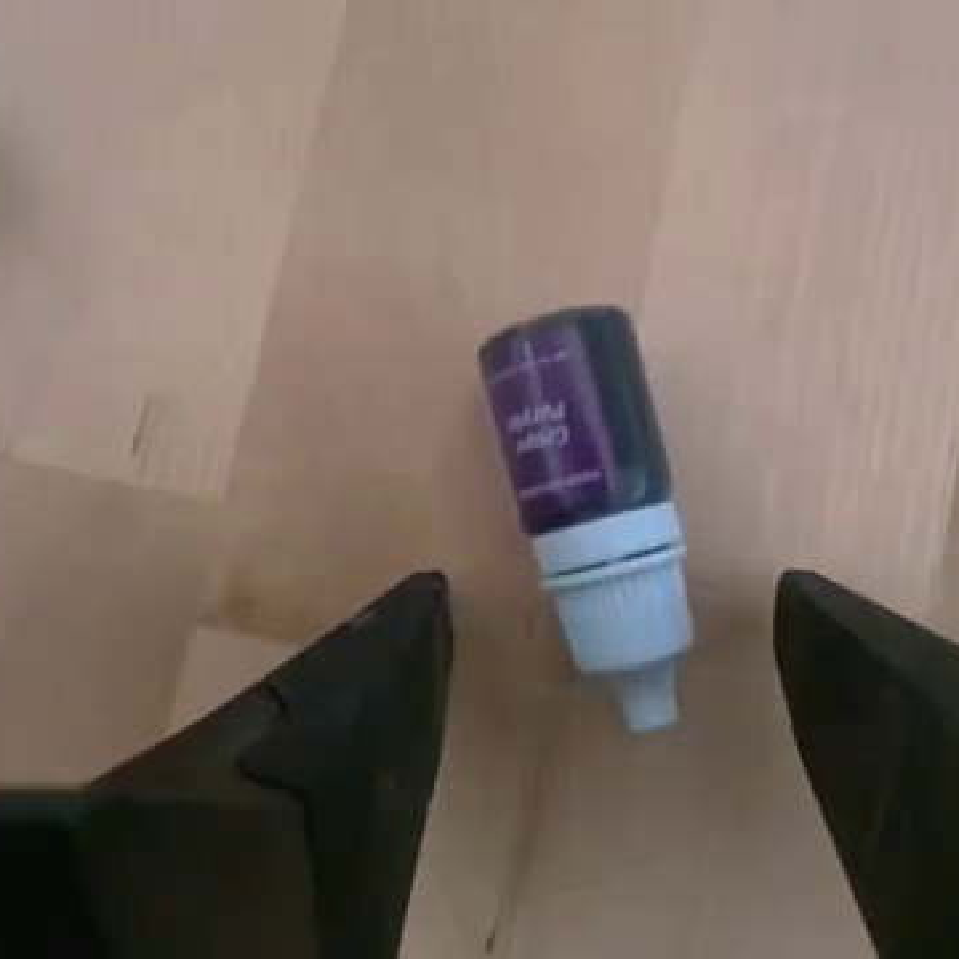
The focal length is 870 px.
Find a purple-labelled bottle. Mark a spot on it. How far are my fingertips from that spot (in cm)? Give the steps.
Where the fingertips would meet: at (599, 627), depth ≈ 10.9 cm
Purple-labelled bottle: at (560, 363), depth ≈ 9.4 cm
Forward = object depth - fingertip depth = 9.4 - 10.9 = -1.5 cm
Right of the fingertips ≈ -0.6 cm
Down from the fingertips ≈ -3.1 cm
Total distance = sqrt(forward^2 + right^2 + down^2) = sqrt((-1.5)^2 + (-0.6)^2 + (-3.1)^2) = 3.5 cm
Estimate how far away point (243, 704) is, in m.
0.07
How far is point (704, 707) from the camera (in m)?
0.11
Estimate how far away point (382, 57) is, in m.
0.11
